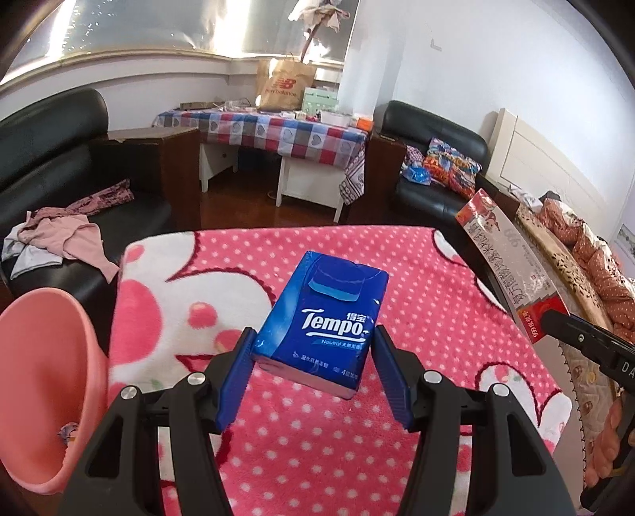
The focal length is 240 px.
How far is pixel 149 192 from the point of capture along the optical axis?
615 mm

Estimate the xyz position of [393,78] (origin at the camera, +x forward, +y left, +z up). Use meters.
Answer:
(1.281, -0.551, 1.356)

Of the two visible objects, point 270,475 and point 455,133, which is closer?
point 270,475

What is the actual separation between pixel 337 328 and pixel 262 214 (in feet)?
4.269

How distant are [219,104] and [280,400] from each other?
1.809 m

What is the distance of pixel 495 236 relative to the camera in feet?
0.527

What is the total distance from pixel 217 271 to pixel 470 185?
4.622ft

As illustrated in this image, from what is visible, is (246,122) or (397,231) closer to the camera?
(397,231)

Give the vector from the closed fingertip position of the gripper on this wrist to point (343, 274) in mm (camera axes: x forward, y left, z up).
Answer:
(3, -15, 32)

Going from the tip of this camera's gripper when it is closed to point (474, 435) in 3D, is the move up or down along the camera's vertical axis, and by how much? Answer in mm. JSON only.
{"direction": "down", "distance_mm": 24}

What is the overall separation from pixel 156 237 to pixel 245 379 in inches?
10.05

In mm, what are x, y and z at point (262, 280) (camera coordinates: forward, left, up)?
(271, 59, -12)

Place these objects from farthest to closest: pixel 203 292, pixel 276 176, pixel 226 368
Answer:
pixel 276 176 > pixel 203 292 > pixel 226 368

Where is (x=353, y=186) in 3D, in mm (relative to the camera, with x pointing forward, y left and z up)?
(1141, -183, 404)

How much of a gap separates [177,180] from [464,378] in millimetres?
840

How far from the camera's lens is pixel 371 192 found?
1.136m

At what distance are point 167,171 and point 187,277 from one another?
1.783ft

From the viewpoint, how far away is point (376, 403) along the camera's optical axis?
18.8 centimetres

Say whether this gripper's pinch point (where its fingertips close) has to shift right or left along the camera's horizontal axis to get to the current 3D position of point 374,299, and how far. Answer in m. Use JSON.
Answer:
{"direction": "right", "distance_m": 0.030}

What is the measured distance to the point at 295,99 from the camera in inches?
50.31

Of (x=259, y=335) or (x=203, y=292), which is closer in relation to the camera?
(x=259, y=335)

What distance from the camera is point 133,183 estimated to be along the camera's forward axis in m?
0.614

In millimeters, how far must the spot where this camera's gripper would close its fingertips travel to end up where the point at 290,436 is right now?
97

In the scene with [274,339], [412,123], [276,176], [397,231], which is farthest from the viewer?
[276,176]

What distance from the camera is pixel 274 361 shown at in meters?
0.102

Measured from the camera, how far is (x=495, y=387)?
0.202ft

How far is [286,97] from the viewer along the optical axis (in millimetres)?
1260
